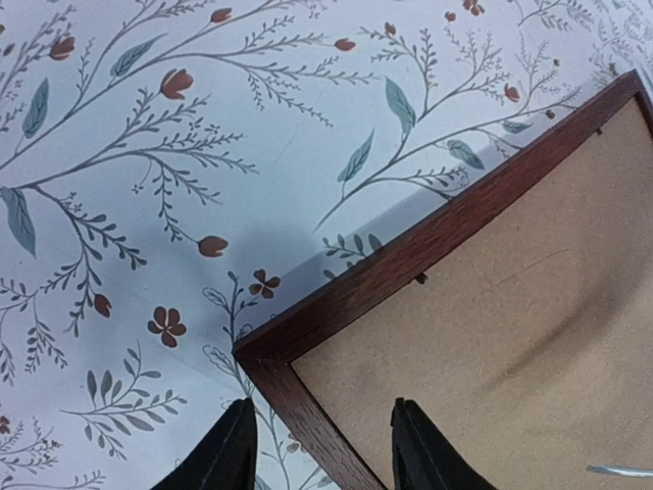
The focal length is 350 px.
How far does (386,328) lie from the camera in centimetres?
14.0

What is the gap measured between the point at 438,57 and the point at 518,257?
0.11 m

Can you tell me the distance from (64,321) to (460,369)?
0.600 ft

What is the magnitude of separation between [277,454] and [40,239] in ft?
0.48

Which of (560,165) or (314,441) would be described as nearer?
(314,441)

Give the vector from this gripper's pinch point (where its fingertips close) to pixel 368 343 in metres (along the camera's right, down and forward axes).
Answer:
(0.018, -0.009, 0.045)

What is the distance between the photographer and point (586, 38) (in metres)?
0.18

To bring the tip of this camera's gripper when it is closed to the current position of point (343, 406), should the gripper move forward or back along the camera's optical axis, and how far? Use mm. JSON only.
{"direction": "forward", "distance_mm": 42}

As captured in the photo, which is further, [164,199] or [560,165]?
[560,165]

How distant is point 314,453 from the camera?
0.418ft

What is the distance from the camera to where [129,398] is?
0.422ft

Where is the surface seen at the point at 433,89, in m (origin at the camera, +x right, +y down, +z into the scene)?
(0.054, -0.074, 0.155)

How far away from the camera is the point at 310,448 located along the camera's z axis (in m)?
0.13

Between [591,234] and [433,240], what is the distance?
0.12 meters

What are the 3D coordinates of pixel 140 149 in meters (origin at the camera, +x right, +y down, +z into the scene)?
(-0.079, -0.039, 0.132)

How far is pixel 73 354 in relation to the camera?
12.5cm

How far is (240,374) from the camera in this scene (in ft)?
0.45

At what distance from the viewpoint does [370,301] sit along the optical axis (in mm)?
132

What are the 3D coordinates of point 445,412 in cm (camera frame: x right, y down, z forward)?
(5.8, 8.2, 14.4)

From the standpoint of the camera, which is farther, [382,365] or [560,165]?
[560,165]

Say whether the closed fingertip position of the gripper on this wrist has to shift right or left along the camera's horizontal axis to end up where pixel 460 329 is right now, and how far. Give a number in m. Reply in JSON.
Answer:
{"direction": "right", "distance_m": 0.062}

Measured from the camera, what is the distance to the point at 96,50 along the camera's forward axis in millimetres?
128

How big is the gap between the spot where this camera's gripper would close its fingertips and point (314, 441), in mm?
47

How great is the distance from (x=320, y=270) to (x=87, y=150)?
11.8 cm

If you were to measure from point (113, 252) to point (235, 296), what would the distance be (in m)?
0.06
